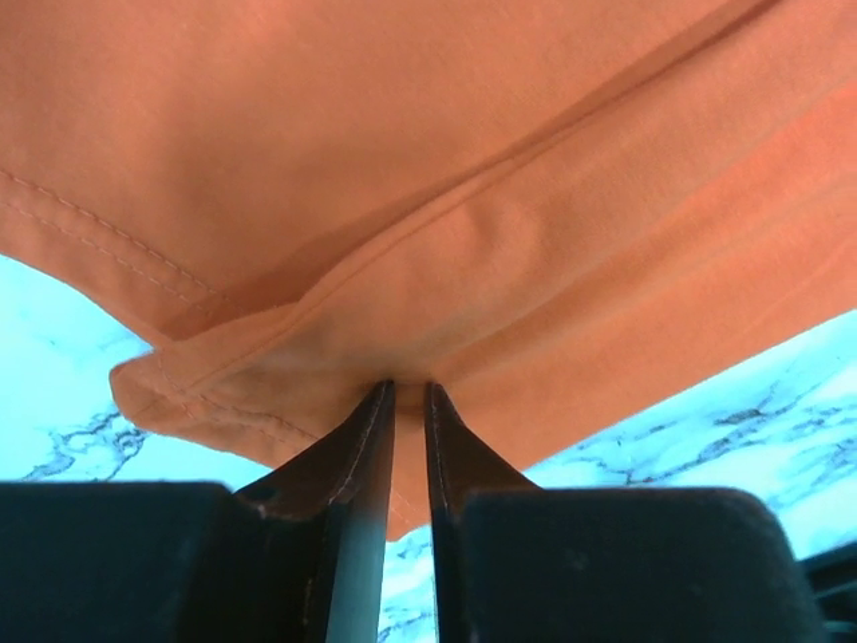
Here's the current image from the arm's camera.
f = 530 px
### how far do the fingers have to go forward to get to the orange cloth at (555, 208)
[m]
0.010 m

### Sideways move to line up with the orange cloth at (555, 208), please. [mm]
33 mm right

